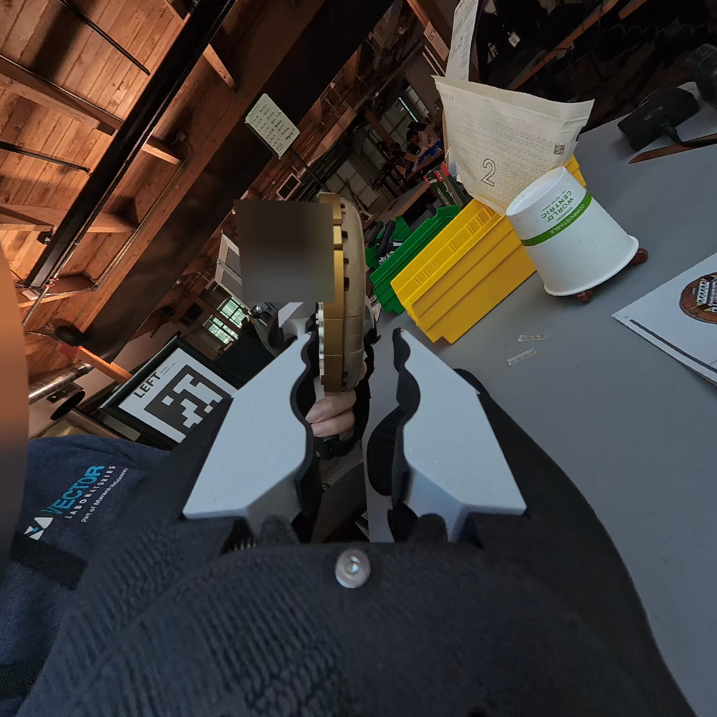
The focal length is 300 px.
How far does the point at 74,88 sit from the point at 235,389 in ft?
12.526

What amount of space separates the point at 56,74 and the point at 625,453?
432.9 cm

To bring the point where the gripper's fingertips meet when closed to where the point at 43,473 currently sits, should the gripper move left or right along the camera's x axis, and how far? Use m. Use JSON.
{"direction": "left", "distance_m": 0.311}

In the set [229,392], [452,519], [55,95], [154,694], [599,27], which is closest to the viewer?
[154,694]

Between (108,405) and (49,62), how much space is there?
3.577 metres

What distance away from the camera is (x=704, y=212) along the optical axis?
0.297 m

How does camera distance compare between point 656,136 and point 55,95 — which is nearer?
point 656,136

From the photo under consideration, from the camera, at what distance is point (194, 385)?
2.700 ft

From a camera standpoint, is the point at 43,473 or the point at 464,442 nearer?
the point at 464,442

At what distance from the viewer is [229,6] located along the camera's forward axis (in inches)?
109.44

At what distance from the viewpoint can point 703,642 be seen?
140 millimetres

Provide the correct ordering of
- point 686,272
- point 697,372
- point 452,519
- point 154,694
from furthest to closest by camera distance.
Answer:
1. point 686,272
2. point 697,372
3. point 452,519
4. point 154,694

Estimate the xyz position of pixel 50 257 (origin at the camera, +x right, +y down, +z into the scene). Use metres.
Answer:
(-3.477, -1.138, 3.401)

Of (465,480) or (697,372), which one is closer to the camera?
(465,480)

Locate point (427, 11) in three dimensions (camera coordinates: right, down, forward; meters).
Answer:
(0.891, -4.470, 3.870)

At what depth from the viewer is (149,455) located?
38.5 cm

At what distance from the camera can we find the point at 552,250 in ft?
1.037

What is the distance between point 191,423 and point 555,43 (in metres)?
2.818

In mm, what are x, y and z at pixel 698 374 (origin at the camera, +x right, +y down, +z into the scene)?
(239, 11, 211)

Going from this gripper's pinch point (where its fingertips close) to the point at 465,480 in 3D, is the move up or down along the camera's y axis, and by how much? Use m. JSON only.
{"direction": "down", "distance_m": 0.041}

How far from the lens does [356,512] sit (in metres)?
0.463

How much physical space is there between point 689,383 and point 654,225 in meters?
0.227

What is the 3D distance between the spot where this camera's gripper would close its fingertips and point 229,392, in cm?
81.9

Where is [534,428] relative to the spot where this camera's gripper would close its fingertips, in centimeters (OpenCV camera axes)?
(16.5, 7.8, 12.5)

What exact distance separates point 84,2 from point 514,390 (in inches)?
162.35

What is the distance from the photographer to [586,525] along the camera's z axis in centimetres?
6.0

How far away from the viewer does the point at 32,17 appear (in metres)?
2.140
